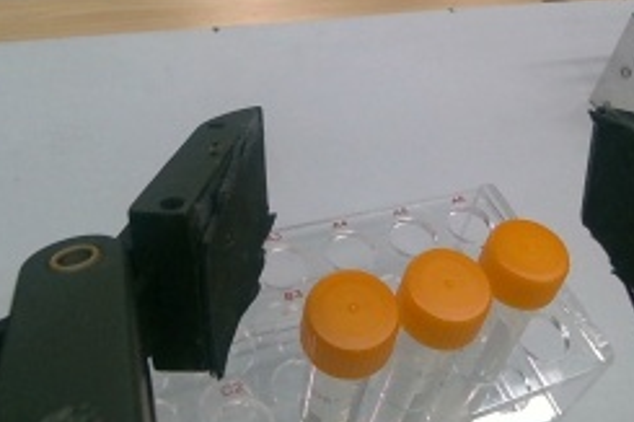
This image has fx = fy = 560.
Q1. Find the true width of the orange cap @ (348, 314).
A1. 19 mm

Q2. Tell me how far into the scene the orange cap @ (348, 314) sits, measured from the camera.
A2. 117 mm

